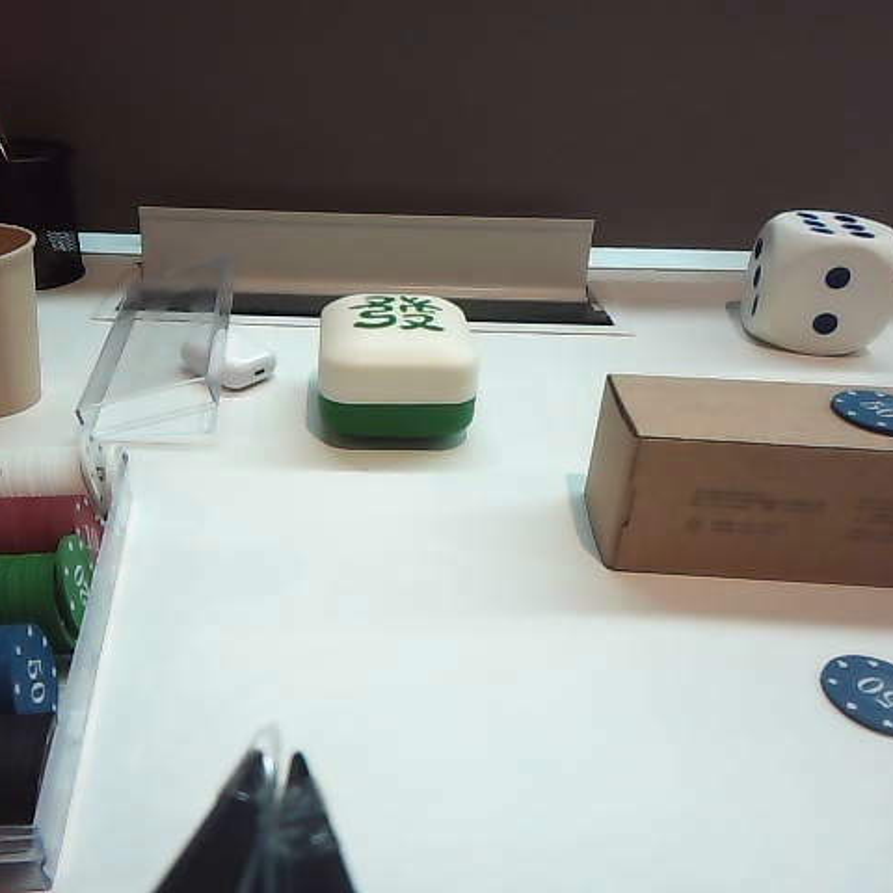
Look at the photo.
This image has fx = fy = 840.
Q1. Which of these is nearer to the robot's fingertips: the chip tray located at (82, 635) or the white-and-green case located at (395, 365)?
A1. Between the white-and-green case located at (395, 365) and the chip tray located at (82, 635), the end-of-arm tool is nearest to the chip tray.

